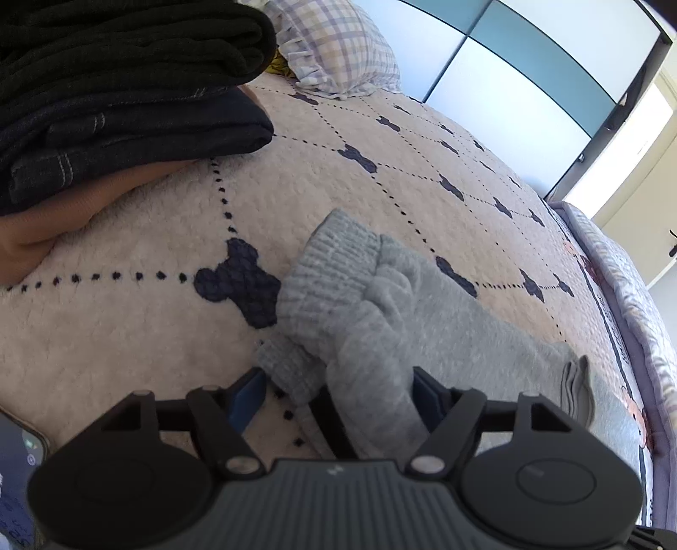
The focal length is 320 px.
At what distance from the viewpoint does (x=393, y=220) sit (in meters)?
0.325

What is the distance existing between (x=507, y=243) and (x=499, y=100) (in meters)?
1.308

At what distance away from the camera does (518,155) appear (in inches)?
54.27

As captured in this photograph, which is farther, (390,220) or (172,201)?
(390,220)

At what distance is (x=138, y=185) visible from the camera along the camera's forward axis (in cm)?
17.9

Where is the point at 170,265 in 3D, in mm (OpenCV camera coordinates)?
(-98, -19, 170)

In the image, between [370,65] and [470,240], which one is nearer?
[470,240]

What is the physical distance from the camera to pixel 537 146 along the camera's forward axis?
130.4 centimetres

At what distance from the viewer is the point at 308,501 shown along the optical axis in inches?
1.94

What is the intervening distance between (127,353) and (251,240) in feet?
0.385

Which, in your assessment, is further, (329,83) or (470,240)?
(329,83)

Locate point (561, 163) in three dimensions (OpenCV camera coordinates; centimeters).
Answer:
(126.0, -75.0, 130.6)

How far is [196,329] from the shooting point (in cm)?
15.5

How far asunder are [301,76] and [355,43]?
0.168 m

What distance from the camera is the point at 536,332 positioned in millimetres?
325

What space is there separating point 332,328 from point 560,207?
4.803 feet

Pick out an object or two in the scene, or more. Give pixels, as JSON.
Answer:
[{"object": "cuff", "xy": [330, 261]}, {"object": "phone", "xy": [17, 466]}]

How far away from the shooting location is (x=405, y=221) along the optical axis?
335mm
